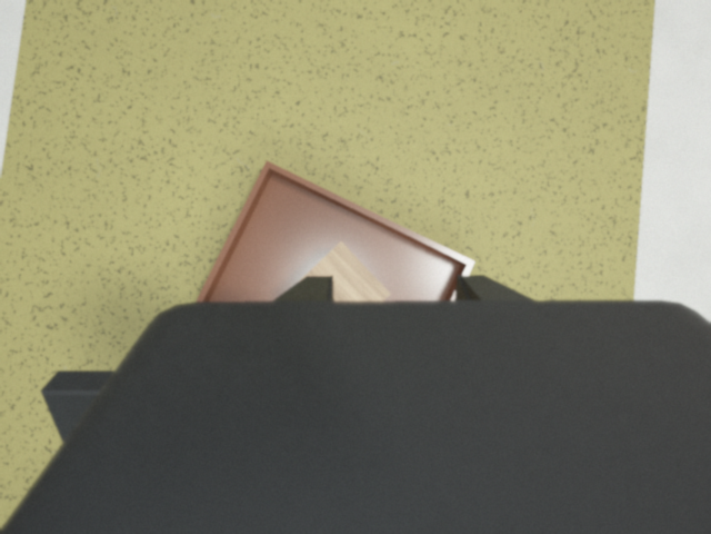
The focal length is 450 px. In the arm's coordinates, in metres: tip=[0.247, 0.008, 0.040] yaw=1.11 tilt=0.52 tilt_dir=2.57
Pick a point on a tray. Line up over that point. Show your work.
Tray: at (308, 230)
Spot straight below the gripper: (365, 290)
Offset right in the image ≈ -0.031 m
Offset up in the image ≈ 0.035 m
Image right, in the arm's axes = (cos(yaw), sin(yaw)) = (cos(1.11), sin(1.11)) = (0.445, 0.896)
Image up, in the arm's axes = (-sin(yaw), cos(yaw)) = (-0.896, 0.445)
Move = offset right × image right + offset up × image up = -0.031 × (0.445, 0.896) + 0.035 × (-0.896, 0.445) = (-0.045, -0.012) m
Target = tip + move = (0.247, 0.008) + (-0.045, -0.012) = (0.202, -0.004) m
Distance to move = √((-0.045)² + (-0.012)²) = 0.047 m
Already lined up (within 0.02 m)? 0.047 ≥ 0.02, so no
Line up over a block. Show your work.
Block: at (349, 276)
Spot straight below the gripper: (365, 290)
Offset right in the image ≈ -0.008 m
Offset up in the image ≈ 0.007 m
Image right, in the arm's axes = (cos(yaw), sin(yaw)) = (cos(1.11), sin(1.11)) = (0.445, 0.896)
Image up, in the arm's axes = (-sin(yaw), cos(yaw)) = (-0.896, 0.445)
Move = offset right × image right + offset up × image up = -0.008 × (0.445, 0.896) + 0.007 × (-0.896, 0.445) = (-0.010, -0.004) m
Target = tip + move = (0.247, 0.008) + (-0.010, -0.004) = (0.237, 0.004) m
Distance to move = √((-0.010)² + (-0.004)²) = 0.011 m
Already lined up (within 0.02 m)? 0.011 < 0.02, so yes
